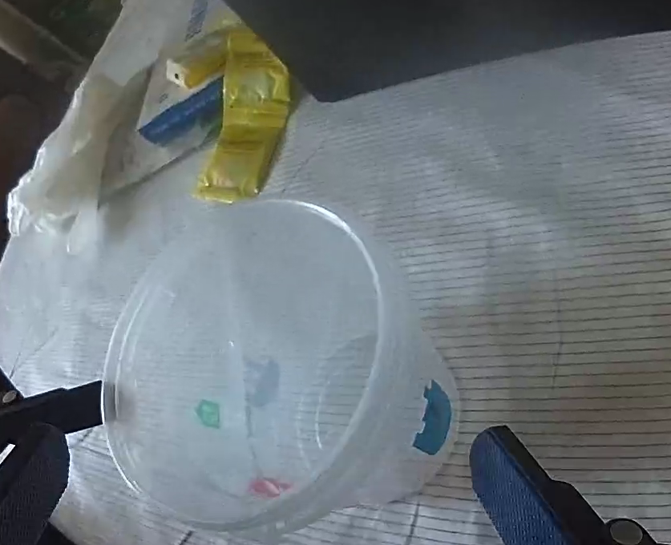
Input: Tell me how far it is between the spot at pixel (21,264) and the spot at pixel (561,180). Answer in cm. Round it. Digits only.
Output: 57
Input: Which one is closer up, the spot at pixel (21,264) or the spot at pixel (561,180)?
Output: spot at pixel (561,180)
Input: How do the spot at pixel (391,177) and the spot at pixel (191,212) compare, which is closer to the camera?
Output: spot at pixel (391,177)
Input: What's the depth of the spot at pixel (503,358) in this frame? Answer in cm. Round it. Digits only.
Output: 20
